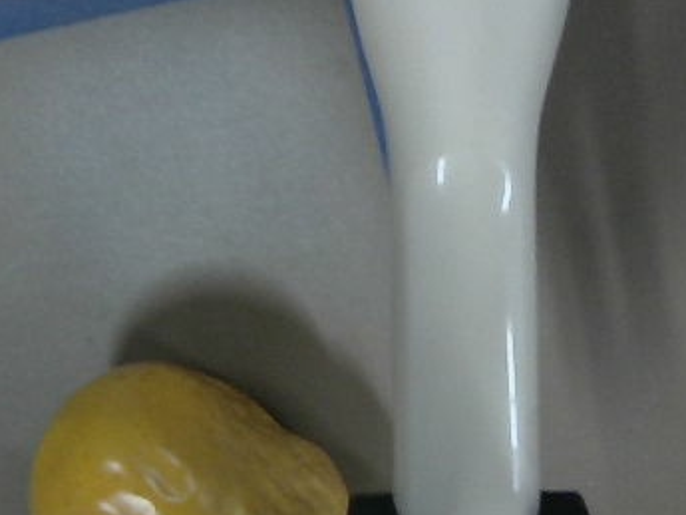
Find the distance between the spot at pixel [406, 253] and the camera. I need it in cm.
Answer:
About 14.0 centimetres from the camera.
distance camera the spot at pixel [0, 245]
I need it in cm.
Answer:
Close to 23.1 centimetres.
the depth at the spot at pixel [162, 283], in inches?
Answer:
9.1 inches or so.
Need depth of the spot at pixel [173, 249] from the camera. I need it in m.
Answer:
Estimated at 0.228 metres.
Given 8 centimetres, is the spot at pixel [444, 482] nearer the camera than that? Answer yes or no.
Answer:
No
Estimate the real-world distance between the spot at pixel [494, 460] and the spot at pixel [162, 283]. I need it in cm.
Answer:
About 11.7 centimetres apart.
